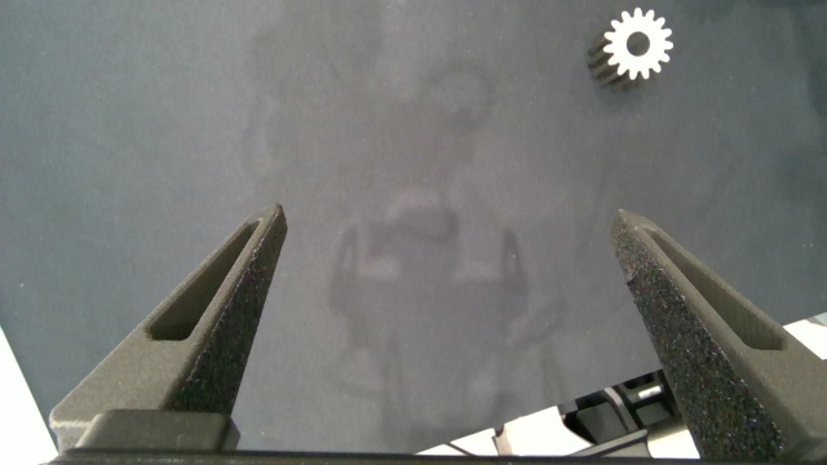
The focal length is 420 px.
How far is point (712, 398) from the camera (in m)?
0.080
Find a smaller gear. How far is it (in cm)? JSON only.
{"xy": [627, 56], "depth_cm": 25.6}
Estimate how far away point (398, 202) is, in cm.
28.7
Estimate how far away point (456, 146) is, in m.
0.285
